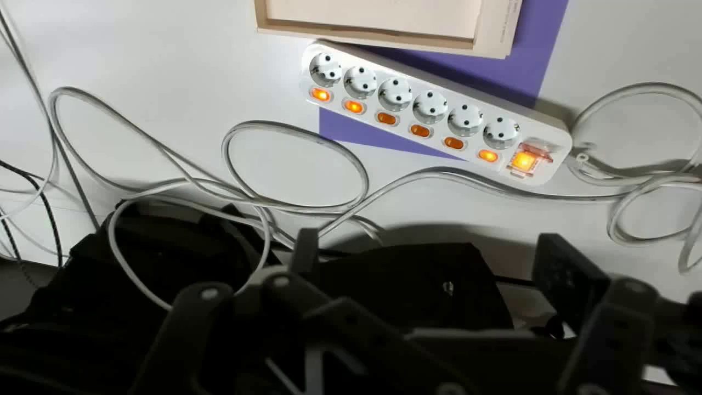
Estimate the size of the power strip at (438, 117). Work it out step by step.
Actual size ≈ 31.3 cm
Edges: (301, 69), (562, 162)
Apparent size = sqrt((562 - 301)^2 + (162 - 69)^2) = 277 px
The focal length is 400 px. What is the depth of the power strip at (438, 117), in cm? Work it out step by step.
Depth = focal length * actual size / apparent size = 400 * 31.3 / 277 = 45.2 cm
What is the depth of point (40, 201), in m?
0.770
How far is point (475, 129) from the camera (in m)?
0.461
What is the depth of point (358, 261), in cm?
57.9
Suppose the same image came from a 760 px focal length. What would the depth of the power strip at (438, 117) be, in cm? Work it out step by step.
Depth = focal length * actual size / apparent size = 760 * 31.3 / 277 = 85.9 cm
